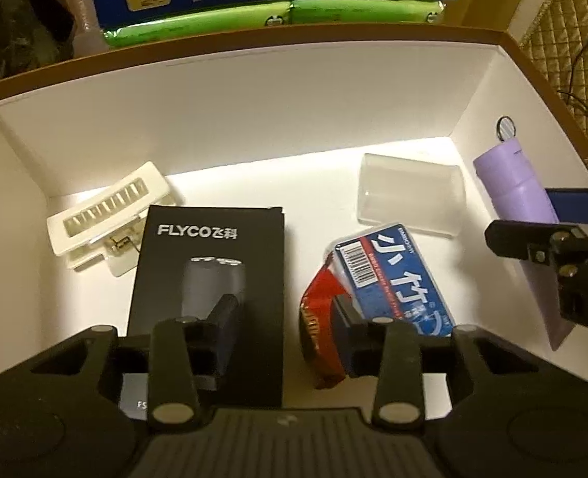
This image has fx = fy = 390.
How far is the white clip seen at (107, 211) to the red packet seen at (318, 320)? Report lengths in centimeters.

14.2 centimetres

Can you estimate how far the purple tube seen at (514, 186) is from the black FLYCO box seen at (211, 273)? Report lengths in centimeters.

15.6 centimetres

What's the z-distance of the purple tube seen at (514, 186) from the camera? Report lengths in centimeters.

16.4 centimetres

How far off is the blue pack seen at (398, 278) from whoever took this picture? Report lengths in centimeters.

21.5 centimetres

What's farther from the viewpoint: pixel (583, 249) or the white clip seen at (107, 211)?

The white clip seen at (107, 211)

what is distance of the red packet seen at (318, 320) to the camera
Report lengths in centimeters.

19.1 centimetres

